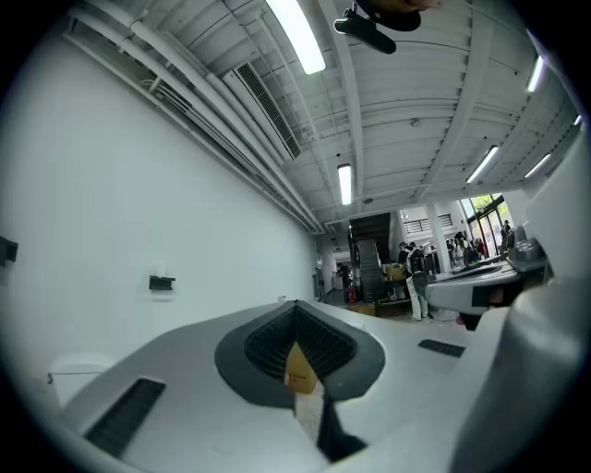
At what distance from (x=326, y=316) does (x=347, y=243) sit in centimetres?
536.2

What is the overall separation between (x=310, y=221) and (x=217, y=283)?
286.3 cm

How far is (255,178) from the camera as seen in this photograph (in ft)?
6.77

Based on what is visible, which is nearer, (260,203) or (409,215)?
(260,203)

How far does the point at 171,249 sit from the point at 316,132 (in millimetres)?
1876

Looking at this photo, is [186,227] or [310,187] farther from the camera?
[310,187]

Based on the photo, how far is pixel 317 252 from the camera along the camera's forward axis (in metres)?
4.86

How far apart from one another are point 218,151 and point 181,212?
2.768ft

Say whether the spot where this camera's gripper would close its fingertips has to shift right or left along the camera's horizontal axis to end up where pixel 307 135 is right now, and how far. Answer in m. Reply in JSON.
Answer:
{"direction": "right", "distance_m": 0.194}

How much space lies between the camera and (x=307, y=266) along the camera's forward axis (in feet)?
12.55

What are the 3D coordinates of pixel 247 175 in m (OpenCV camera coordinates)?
(-0.629, -0.819, 1.853)

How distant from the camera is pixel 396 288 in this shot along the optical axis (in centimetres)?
280.1

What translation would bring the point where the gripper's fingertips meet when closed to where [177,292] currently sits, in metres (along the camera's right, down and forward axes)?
(-0.906, 0.410, 0.755)

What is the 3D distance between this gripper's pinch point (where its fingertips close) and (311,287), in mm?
4115

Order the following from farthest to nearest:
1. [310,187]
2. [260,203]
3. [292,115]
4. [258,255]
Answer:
[310,187] → [260,203] → [258,255] → [292,115]

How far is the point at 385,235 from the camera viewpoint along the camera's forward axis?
13.642 feet

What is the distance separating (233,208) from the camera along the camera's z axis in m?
1.64

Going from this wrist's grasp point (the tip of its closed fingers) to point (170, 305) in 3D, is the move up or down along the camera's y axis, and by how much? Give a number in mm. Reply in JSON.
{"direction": "down", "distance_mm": 488}

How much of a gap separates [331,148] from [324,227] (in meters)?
2.90

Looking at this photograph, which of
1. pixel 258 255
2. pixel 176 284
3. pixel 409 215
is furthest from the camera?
pixel 409 215

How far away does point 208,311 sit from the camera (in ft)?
3.48

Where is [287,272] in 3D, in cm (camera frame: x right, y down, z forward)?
(-9.1, 76.2, 269.0)

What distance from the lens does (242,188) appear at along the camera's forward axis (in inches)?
73.39

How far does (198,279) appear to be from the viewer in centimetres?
106.0

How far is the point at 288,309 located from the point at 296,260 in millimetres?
3163

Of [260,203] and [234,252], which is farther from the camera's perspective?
[260,203]

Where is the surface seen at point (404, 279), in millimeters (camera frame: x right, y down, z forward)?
(2679, 1095, 2701)
